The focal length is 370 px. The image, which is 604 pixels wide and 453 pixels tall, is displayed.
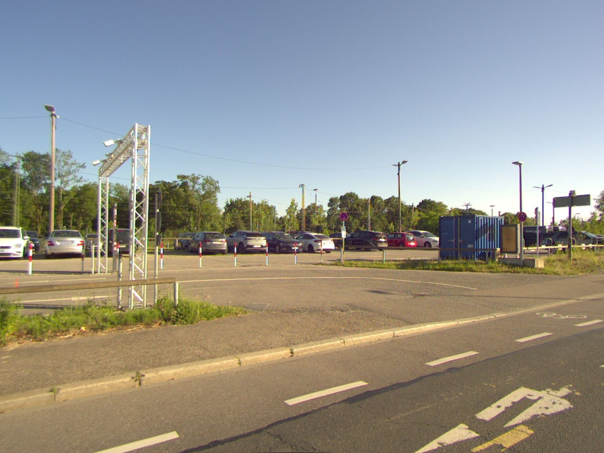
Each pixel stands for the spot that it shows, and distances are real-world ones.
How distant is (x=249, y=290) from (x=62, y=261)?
35.4 feet

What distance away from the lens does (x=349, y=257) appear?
21.1 metres

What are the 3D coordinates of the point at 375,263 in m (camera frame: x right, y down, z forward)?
(3.42, 1.67, 17.38)

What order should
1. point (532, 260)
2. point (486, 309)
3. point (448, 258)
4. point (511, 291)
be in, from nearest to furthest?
point (486, 309)
point (511, 291)
point (532, 260)
point (448, 258)

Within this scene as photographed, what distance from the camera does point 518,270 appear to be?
51.9 feet

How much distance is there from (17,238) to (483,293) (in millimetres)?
20321

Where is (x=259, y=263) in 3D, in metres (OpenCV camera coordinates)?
(-1.94, 1.59, 16.62)

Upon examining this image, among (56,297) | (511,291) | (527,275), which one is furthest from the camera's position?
(527,275)

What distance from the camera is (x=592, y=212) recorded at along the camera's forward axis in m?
22.0

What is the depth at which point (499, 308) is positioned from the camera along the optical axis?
28.4ft

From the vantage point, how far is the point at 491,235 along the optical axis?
19572 millimetres

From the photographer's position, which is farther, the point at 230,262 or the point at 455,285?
the point at 230,262

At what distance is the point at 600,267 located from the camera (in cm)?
1698

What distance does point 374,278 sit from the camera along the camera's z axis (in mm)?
12676

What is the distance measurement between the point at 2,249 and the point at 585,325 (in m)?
21.4

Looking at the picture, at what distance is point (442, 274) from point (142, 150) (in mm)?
11155

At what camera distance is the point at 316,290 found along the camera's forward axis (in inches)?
398

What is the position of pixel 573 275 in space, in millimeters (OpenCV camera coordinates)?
(10657, 1834, 14812)

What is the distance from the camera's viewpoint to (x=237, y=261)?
16970 mm

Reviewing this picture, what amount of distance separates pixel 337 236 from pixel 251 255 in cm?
1462

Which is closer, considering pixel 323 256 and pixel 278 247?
pixel 323 256

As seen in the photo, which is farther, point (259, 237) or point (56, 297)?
point (259, 237)

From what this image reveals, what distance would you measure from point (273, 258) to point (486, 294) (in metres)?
11.1
